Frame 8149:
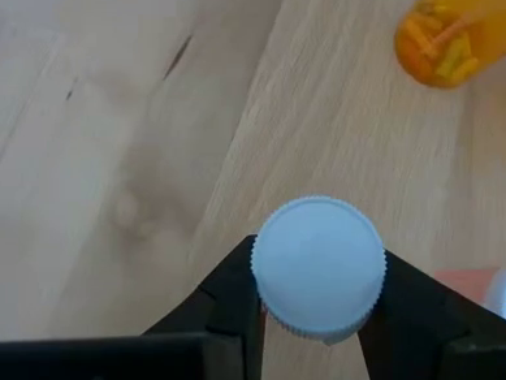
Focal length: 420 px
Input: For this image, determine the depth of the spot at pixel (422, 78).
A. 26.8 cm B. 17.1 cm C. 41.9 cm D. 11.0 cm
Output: B
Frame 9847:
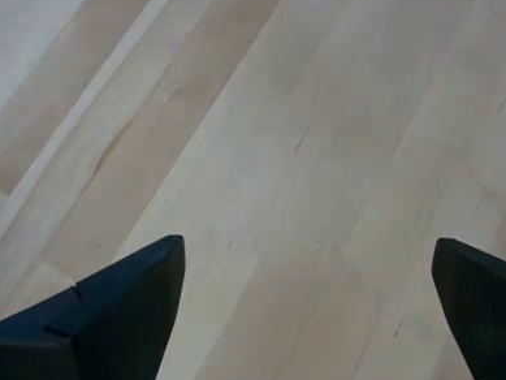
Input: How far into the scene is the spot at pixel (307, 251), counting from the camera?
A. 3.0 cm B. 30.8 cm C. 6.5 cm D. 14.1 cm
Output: B
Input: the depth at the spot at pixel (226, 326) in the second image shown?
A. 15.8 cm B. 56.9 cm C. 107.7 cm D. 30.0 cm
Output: D
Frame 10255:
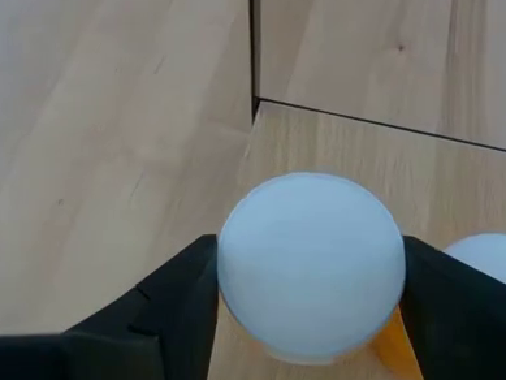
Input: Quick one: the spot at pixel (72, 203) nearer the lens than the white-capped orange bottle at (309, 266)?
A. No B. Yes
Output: A
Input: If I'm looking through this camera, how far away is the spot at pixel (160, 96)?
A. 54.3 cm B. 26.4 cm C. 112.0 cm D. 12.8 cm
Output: B
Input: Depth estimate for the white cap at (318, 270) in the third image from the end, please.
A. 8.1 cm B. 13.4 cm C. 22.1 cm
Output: A
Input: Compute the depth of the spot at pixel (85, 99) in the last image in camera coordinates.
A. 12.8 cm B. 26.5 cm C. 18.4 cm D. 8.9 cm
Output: B
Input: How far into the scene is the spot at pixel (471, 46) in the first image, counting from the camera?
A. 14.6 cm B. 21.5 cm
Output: A
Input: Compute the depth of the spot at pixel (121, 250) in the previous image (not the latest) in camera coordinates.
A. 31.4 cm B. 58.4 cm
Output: A
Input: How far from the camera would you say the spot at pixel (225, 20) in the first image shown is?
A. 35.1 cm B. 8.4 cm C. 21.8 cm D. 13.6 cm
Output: C
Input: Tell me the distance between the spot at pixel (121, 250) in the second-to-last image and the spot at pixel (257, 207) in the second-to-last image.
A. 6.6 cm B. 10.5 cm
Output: B
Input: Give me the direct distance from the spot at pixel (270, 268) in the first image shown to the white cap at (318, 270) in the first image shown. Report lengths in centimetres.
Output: 0.9 cm.
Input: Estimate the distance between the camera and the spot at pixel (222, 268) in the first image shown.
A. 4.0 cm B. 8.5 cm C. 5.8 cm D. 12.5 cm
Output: B
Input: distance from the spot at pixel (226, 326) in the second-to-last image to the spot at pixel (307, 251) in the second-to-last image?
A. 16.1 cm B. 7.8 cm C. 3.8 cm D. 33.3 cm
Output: B
